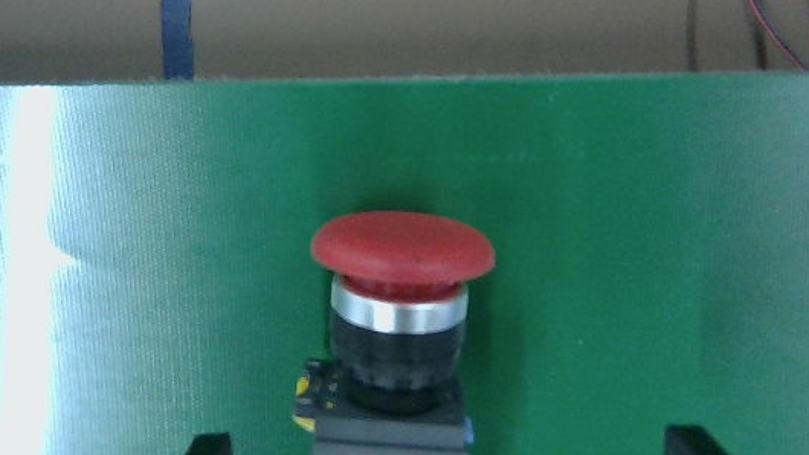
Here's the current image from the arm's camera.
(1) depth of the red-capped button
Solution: 14.9 cm.
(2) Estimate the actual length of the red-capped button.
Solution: 4.1 cm.
